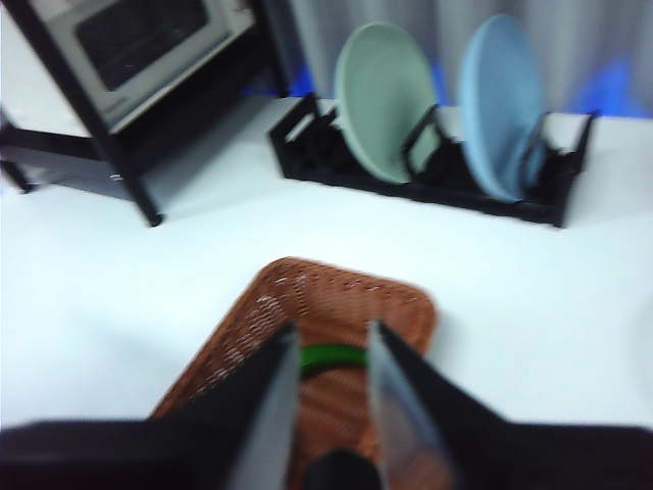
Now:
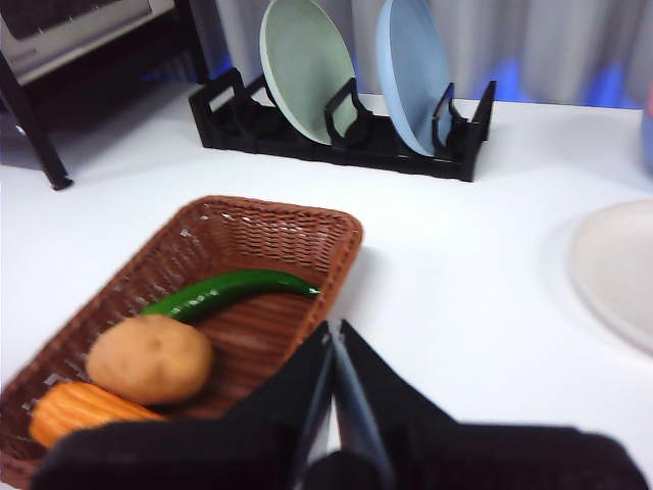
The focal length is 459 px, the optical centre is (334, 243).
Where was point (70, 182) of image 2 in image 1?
[162, 218]
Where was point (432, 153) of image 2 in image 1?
[517, 196]
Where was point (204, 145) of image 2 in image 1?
[283, 175]
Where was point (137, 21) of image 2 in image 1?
[217, 47]
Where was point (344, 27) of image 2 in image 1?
[426, 38]
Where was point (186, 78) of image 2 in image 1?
[267, 90]
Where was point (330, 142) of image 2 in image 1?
[406, 179]
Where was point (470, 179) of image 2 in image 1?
[563, 224]
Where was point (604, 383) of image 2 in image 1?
out of view
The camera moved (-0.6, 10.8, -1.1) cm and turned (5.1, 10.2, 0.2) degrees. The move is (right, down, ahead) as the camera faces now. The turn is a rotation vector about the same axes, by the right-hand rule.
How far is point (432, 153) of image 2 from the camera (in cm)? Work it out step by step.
Same point in image 1: (517, 196)
Lens distortion: small
Corrected for the turn = (517, 196) rotated by (-5.1, -10.2, -0.2) degrees = (427, 238)
Disparity in y = 238 - 153 = 85 px
Pixels from centre = 238 - 243 = -5 px
Depth = (focal length * move down - pixels from centre * move ahead) / disparity = (459 * 10.8 - (-5) * (-1.1)) / 85 = (4957.2 - 5.5) / 85 = 4951.7 / 85 = 58.3 cm
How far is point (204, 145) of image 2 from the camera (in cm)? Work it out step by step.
Same point in image 1: (283, 175)
Lens distortion: small
Corrected for the turn = (283, 175) rotated by (-5.1, -10.2, -0.2) degrees = (198, 215)
Disparity in y = 215 - 145 = 70 px
Pixels from centre = 215 - 243 = -28 px
Depth = (focal length * move down - pixels from centre * move ahead) / disparity = (459 * 10.8 - (-28) * (-1.1)) / 70 = (4957.2 - 30.8) / 70 = 4926.4 / 70 = 70.4 cm
